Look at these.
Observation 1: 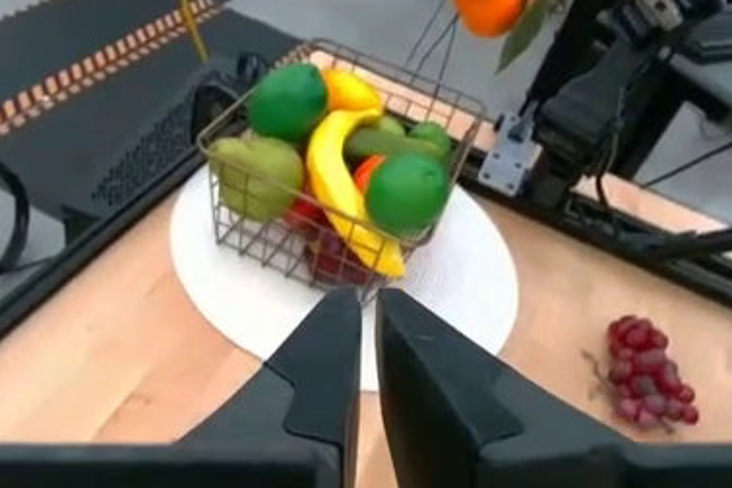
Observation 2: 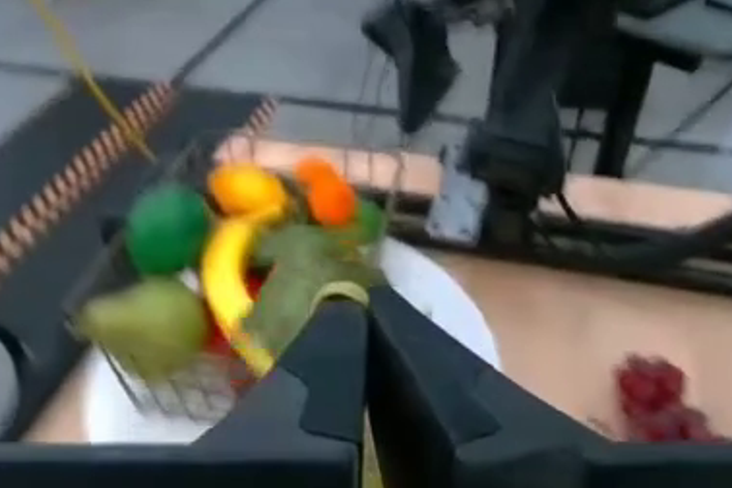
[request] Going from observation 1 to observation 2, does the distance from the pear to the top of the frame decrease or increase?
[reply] increase
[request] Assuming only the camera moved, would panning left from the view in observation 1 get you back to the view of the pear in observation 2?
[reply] no
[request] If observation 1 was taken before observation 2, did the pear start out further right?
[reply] yes
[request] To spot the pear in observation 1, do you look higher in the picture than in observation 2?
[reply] yes
